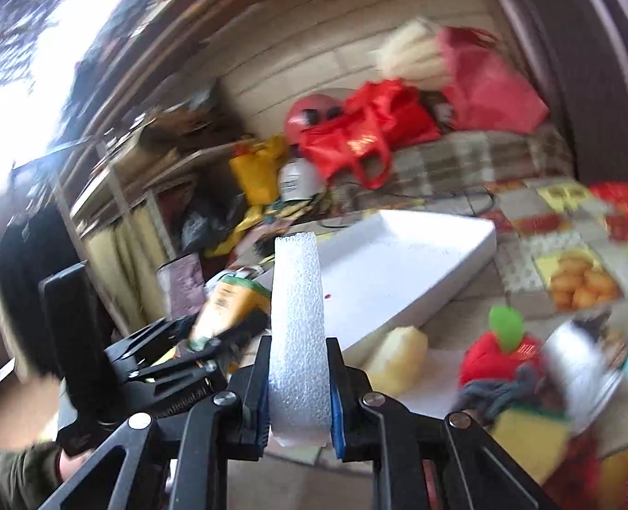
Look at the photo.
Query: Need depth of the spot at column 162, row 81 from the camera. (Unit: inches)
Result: 49.4in
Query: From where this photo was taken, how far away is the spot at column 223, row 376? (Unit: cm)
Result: 15.1cm
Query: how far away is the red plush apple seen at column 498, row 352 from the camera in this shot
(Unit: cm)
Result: 15.2cm
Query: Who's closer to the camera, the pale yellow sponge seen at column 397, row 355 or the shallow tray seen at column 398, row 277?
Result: the pale yellow sponge
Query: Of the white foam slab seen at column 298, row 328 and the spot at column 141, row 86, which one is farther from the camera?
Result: the spot at column 141, row 86
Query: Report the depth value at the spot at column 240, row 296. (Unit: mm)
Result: 212mm
